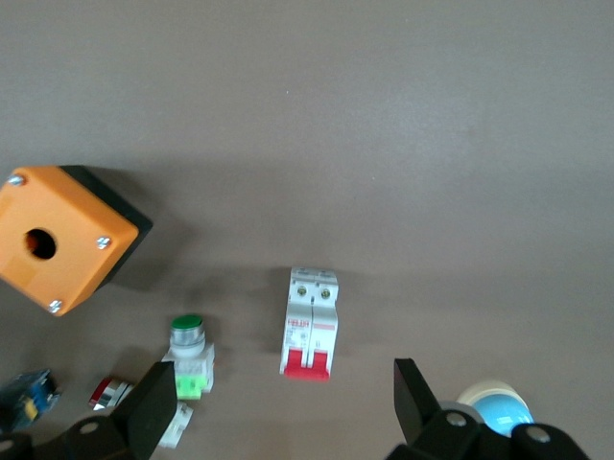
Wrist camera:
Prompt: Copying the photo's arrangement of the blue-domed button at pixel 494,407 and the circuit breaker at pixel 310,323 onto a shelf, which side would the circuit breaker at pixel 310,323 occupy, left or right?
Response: Left

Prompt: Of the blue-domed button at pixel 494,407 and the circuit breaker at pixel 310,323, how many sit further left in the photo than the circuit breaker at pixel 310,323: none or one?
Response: None

